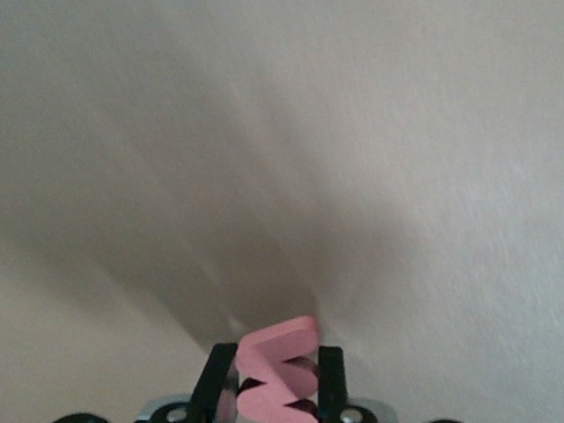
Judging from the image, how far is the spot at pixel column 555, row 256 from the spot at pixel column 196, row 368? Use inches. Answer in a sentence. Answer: Measured in 3D, the distance from the spot at pixel column 555, row 256 to the spot at pixel column 196, row 368 is 5 inches.
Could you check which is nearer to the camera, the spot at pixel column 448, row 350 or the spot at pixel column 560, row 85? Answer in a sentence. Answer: Between the spot at pixel column 448, row 350 and the spot at pixel column 560, row 85, the lens is nearest to the spot at pixel column 560, row 85.
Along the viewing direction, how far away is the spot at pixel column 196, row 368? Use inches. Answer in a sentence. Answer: The distance from the camera to the spot at pixel column 196, row 368 comes out to 7 inches.
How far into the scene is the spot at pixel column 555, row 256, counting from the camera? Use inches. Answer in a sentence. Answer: In camera coordinates, the spot at pixel column 555, row 256 has a depth of 6 inches.
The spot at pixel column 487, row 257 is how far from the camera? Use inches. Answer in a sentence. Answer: The distance from the camera to the spot at pixel column 487, row 257 is 6 inches.
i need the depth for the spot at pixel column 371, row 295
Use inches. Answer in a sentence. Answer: From the lens, the spot at pixel column 371, row 295 is about 7 inches away.
